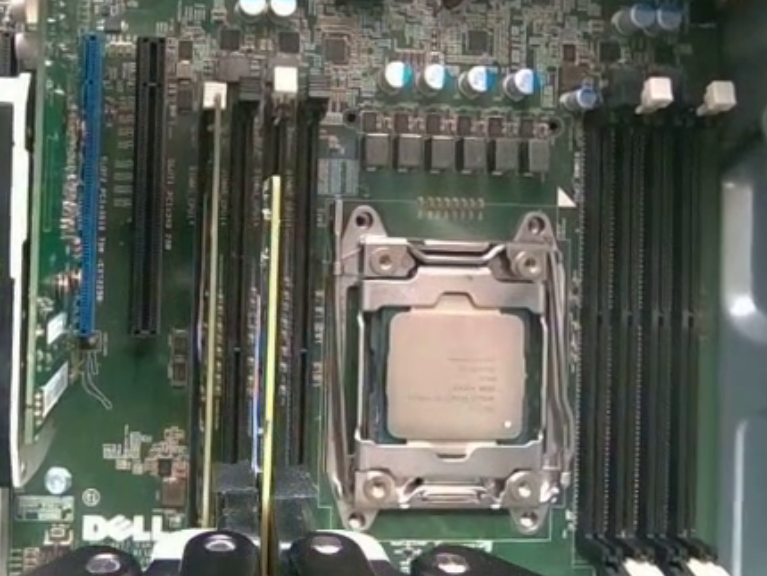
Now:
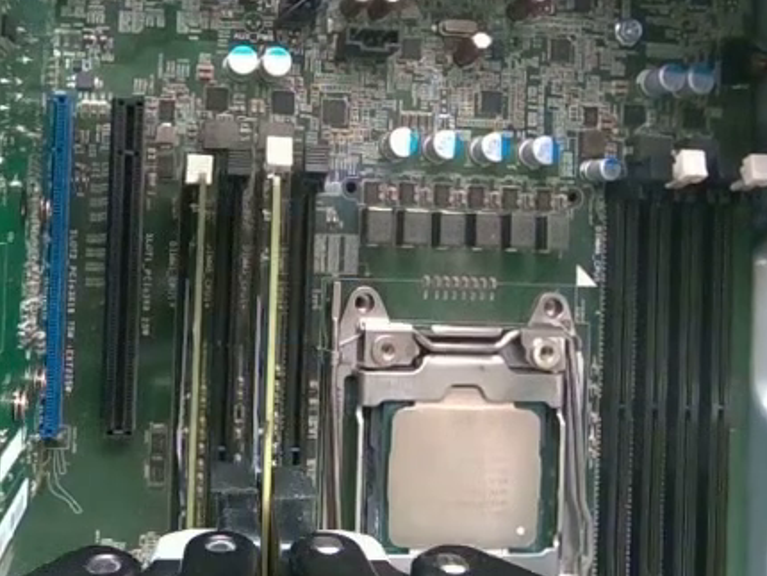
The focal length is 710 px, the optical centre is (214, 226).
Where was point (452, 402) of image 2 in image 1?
[444, 308]
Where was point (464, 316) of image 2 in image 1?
[455, 233]
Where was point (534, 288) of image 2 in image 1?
[518, 207]
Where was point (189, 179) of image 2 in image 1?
[206, 104]
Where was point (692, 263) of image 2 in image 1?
[664, 184]
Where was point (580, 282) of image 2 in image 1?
[561, 203]
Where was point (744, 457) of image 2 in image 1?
[714, 362]
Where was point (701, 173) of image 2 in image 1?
[667, 98]
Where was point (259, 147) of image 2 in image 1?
[268, 80]
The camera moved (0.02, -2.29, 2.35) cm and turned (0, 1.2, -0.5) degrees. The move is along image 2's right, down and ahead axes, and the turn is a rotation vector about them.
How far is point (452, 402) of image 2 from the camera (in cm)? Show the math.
Same point in image 1: (444, 308)
Lens distortion: small
Without the rotation = (444, 308) rotated by (0, -1.2, 0.5) degrees = (427, 309)
Parallax in y = 309 - 402 = -93 px
Pixels from centre = 309 - 226 = 83 px
Depth = (focal length * move down - pixels from centre * move ahead) / parallax = (710 * (-2.29) - 83 * 2.35) / (-93) = (-1625.9 - 195.05) / (-93) = -1820.95 / (-93) = 19.6 cm
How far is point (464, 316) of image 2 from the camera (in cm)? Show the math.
Same point in image 1: (455, 233)
Lens distortion: small
Without the rotation = (455, 233) rotated by (0, -1.2, 0.5) degrees = (438, 235)
Parallax in y = 235 - 316 = -81 px
Pixels from centre = 235 - 226 = 9 px
Depth = (focal length * move down - pixels from centre * move ahead) / parallax = (710 * (-2.29) - 9 * 2.35) / (-81) = (-1625.9 - 21.15) / (-81) = -1647.05 / (-81) = 20.3 cm
